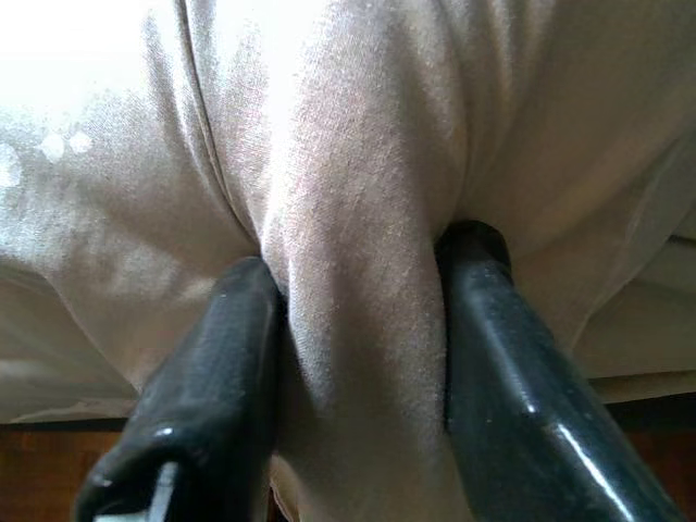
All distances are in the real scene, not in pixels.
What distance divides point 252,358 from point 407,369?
1.03 inches

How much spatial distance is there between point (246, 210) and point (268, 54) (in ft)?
0.09

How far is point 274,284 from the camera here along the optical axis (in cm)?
7.5

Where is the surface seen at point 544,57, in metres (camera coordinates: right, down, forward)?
(0.035, -0.036, 0.078)

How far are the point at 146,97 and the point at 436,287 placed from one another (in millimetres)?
69

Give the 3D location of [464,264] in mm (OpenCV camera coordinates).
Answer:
(19, 1, 74)

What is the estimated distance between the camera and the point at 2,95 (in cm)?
9.8

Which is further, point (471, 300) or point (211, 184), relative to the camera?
point (211, 184)

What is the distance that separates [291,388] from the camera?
0.234ft

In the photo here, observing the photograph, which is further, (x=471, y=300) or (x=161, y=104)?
(x=161, y=104)

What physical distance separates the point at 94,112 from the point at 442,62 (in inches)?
2.88

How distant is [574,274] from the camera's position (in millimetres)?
113

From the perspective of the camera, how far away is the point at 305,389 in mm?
71

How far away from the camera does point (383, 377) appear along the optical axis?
0.07 metres

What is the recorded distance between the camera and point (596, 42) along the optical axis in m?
0.08

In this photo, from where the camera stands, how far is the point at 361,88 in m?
0.07

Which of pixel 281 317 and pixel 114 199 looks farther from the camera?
pixel 114 199

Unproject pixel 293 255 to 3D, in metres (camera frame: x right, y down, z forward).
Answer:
(-0.009, 0.000, 0.071)

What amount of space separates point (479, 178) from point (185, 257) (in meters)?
0.07

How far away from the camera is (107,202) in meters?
0.10

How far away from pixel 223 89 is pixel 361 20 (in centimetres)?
3.0
